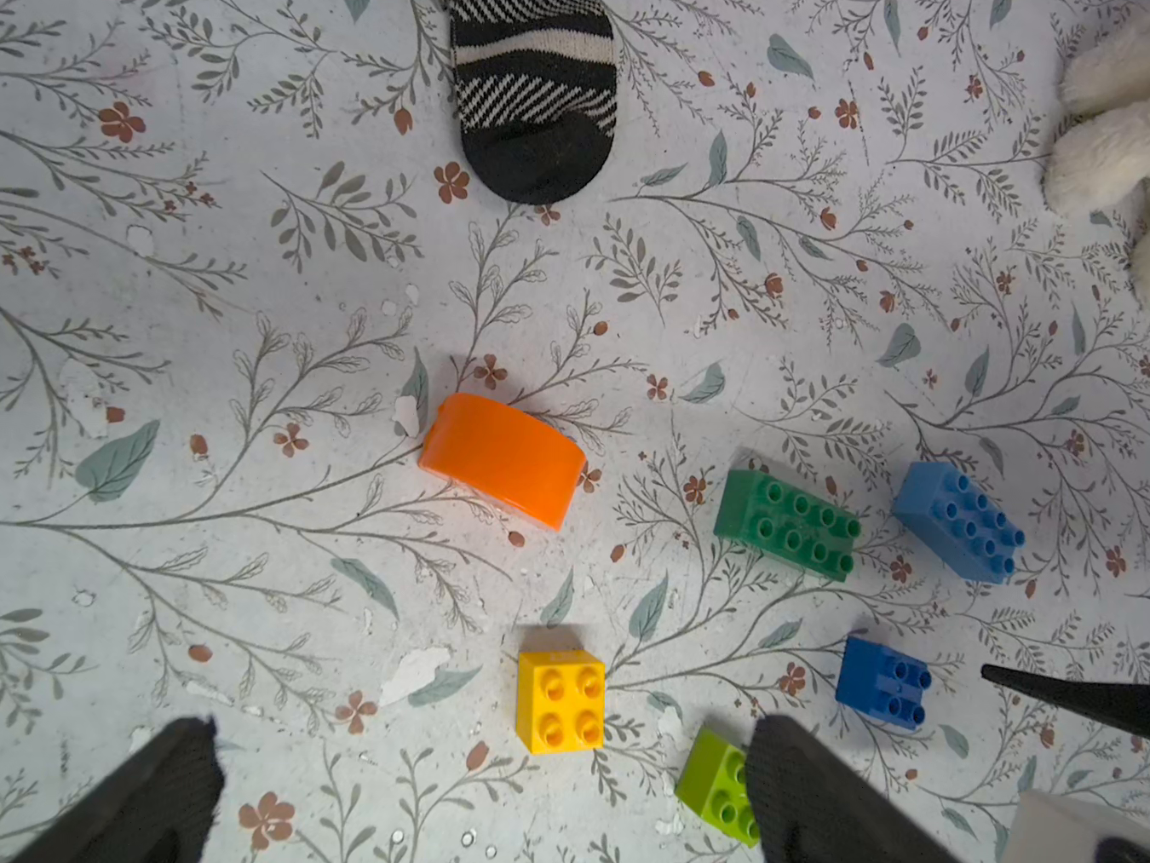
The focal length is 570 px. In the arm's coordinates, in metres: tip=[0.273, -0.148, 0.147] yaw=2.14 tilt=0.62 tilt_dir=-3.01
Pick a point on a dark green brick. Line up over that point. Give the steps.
Dark green brick: at (786, 523)
Going straight down, the gripper lands at: (396, 587)
Error right in the image ≈ 0.176 m
Error up in the image ≈ 0.021 m
Image right, in the arm's axes = (cos(yaw), sin(yaw)) = (cos(2.14), sin(2.14)) = (-0.539, 0.842)
Image up, in the arm's axes = (-sin(yaw), cos(yaw)) = (-0.842, -0.539)
Move = error right × image right + error up × image up = 0.176 × (-0.539, 0.842) + 0.021 × (-0.842, -0.539) = (-0.113, 0.137) m
Target = tip + move = (0.273, -0.148) + (-0.113, 0.137) = (0.160, -0.011) m
Distance to move = √((-0.113)² + 0.137²) = 0.178 m
Lined up already (within 0.02 m)? 0.178 ≥ 0.02, so no
